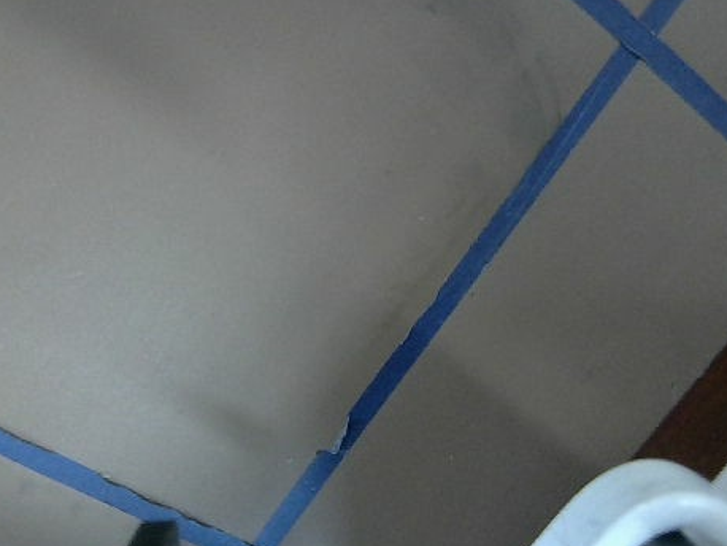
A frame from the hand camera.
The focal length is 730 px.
Along the viewing direction, how far away is point (503, 178)? Reply in plain English.
Somewhere near 26.7 cm.
Estimate how far from the lens point (415, 337) is. Reply in plain English.
Its depth is about 28.0 cm.
How far is point (637, 103) from me, looking through this camera? Reply in plain English.
Around 26.9 cm.
Say the depth of point (638, 108). Reply in plain English.
Maybe 27.0 cm.
What's the range from the camera to point (586, 413)? Reply in plain English.
Roughly 30.8 cm.
how far is it point (586, 413) to point (503, 178)
Reply in plain English.
I get 10.9 cm.
